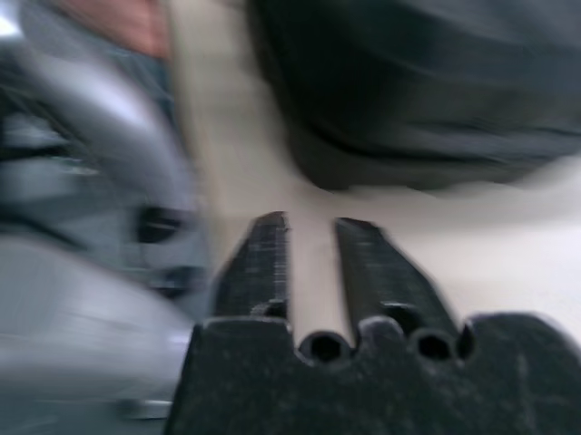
depth at the case at (x=408, y=82) - 10.8 cm.
depth at point (x=377, y=420) - 4.8 cm.
depth at point (x=256, y=268) - 7.4 cm.
depth at point (x=440, y=111) - 11.8 cm.
depth at point (x=359, y=183) - 14.9 cm.
depth at point (x=270, y=337) - 6.2 cm.
spatial distance point (x=359, y=183) to the case at (x=408, y=82) - 4.9 cm.
